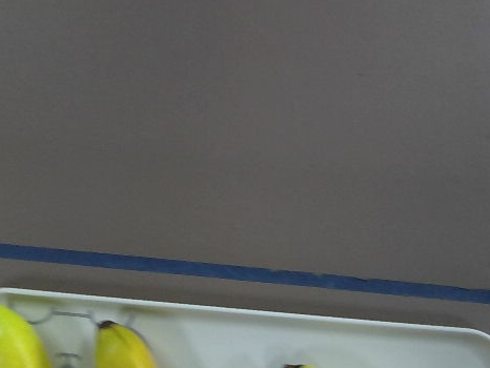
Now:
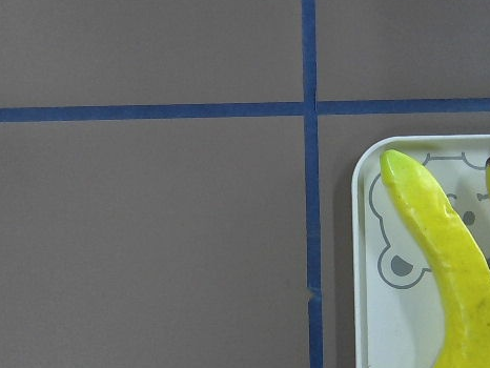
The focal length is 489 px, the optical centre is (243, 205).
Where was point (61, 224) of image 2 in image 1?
out of view
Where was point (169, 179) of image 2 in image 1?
out of view
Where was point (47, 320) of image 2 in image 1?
out of view
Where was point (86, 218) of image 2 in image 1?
out of view
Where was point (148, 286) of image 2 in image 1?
out of view
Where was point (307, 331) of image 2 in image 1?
out of view
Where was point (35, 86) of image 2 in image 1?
out of view
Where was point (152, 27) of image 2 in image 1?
out of view
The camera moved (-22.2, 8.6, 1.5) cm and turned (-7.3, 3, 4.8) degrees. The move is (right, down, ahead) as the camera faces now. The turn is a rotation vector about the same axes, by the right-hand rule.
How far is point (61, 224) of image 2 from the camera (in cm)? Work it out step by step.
Same point in image 1: out of view, so can't triangulate
Depth by eye ≈ 35.3 cm
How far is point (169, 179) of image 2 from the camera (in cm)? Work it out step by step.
Same point in image 1: out of view, so can't triangulate
Depth by eye ≈ 35.4 cm
